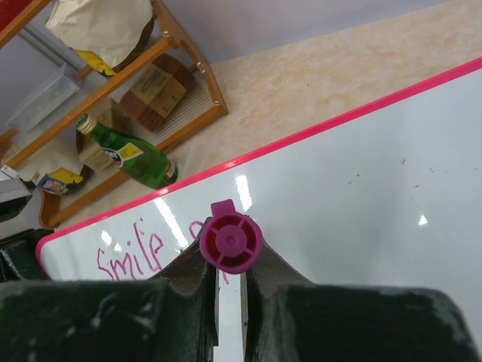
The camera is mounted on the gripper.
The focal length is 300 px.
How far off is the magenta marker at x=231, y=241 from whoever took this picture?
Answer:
~80mm
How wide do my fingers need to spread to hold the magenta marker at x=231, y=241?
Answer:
~16mm
